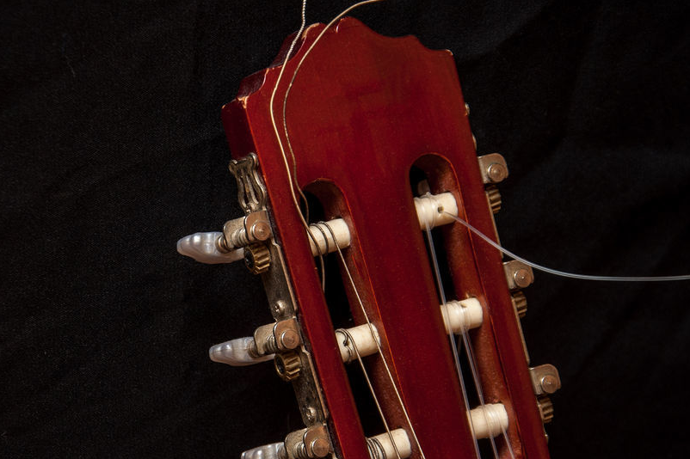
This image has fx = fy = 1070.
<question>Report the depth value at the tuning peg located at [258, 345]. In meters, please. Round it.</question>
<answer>0.34</answer>
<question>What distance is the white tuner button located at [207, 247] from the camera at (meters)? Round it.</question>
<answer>0.34</answer>
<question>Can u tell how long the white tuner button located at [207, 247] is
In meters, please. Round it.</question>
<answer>0.02</answer>
